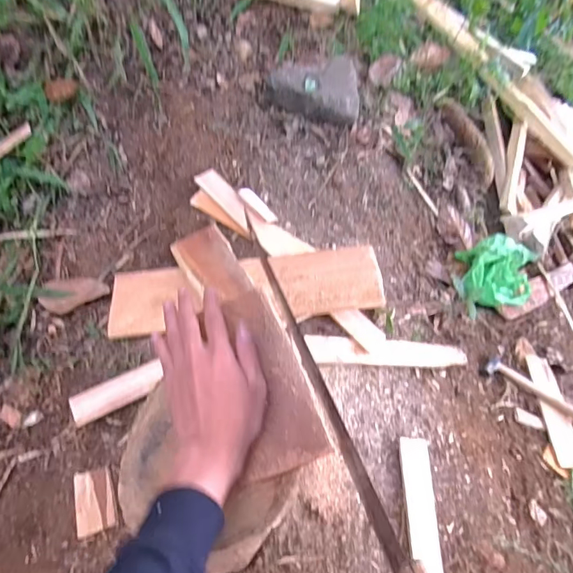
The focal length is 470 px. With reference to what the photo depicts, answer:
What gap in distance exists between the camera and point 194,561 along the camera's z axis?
1.028 ft

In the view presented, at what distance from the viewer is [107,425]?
62.7 cm

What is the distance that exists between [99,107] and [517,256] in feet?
2.75

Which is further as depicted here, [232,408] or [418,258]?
[418,258]

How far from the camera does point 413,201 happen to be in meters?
0.97

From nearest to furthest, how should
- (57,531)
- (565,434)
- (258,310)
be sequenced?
(258,310) → (57,531) → (565,434)

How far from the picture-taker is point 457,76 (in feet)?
3.69

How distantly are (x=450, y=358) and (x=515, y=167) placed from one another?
0.62 meters

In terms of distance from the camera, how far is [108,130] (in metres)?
0.80

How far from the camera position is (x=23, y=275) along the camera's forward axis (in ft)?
2.43

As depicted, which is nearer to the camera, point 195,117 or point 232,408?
point 232,408

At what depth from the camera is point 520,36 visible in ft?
4.15

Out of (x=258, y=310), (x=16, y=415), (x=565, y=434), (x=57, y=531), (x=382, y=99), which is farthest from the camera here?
(x=382, y=99)

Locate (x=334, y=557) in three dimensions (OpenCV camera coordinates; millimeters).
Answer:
(57, 323, 555)

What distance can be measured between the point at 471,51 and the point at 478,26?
0.05 m

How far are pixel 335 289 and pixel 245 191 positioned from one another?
233mm

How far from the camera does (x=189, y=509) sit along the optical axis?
1.103 ft

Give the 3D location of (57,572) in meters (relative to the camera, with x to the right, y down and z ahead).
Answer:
(-0.270, 0.336, 0.547)

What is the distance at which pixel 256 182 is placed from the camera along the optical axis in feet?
2.63

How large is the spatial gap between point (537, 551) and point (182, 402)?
58.7cm

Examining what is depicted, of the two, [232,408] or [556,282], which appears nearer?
[232,408]

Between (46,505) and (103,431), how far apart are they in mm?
107

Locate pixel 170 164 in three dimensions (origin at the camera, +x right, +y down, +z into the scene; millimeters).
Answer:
(-196, -206, 788)
